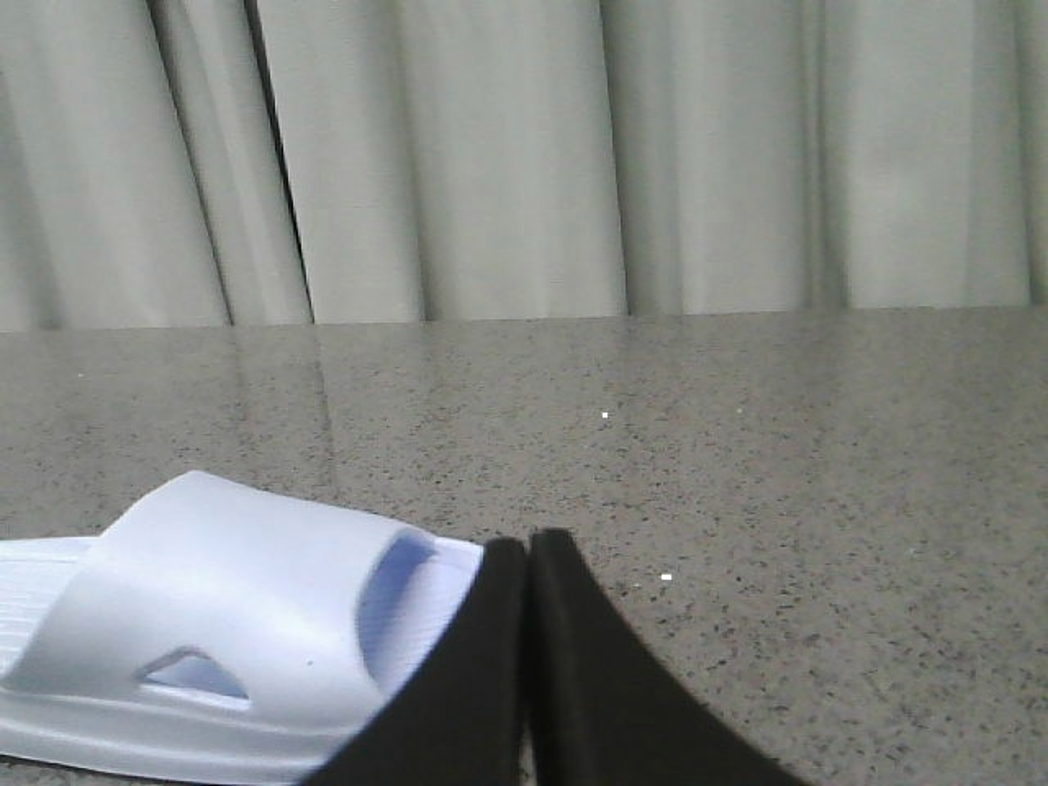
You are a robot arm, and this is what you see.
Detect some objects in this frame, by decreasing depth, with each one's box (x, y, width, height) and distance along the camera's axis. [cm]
1. white curtain: [0, 0, 1048, 329], 64.7 cm
2. white plastic slipper: [0, 472, 483, 312], 21.4 cm

